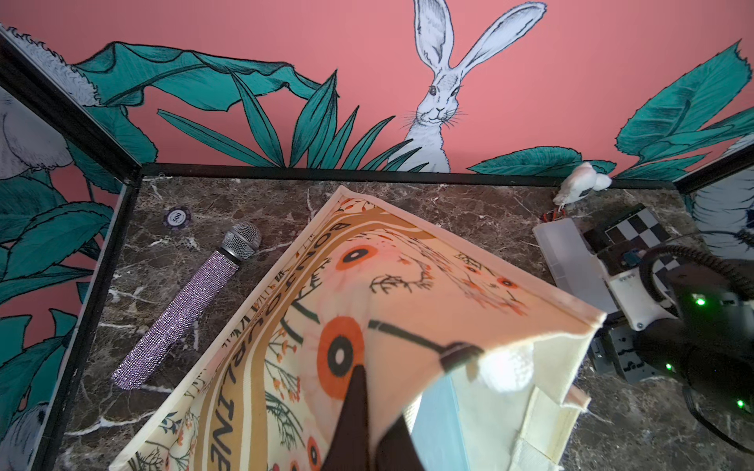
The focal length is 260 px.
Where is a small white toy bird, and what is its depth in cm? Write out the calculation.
Position in the image: (582, 187)
Edges: (573, 170), (585, 196)
Apparent size = √((585 − 573)² + (196 − 170)²) = 29 px
Real size ≈ 5.3 cm
Distance = focal length × real size ÷ apparent size = 260 × 5.3 ÷ 29 = 47.5 cm
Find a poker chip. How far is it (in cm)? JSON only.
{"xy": [177, 218], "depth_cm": 43.8}
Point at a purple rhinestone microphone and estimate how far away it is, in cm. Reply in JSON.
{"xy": [187, 305], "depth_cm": 36.2}
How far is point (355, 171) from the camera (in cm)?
53.3
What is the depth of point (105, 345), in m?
0.363
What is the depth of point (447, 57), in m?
0.351
